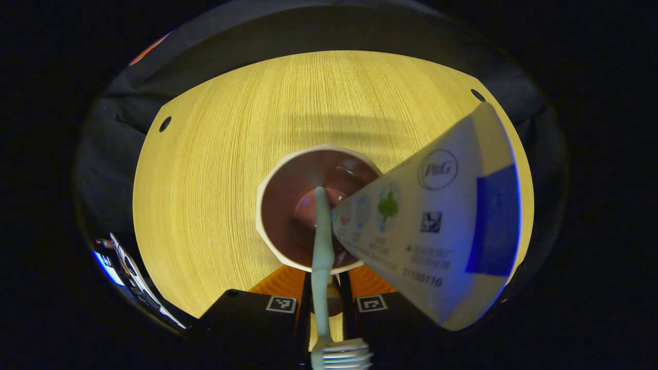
**Question:** Estimate how far from the lens the surface at (273,100) is.
**Answer:** Approximately 26.3 cm.

**Question:** How far is the surface at (361,88) from where the picture was taken?
**Answer:** Looks like 25.9 cm.

**Question:** What distance separates the surface at (277,104) from the camera?
**Answer:** Maybe 26.2 cm.

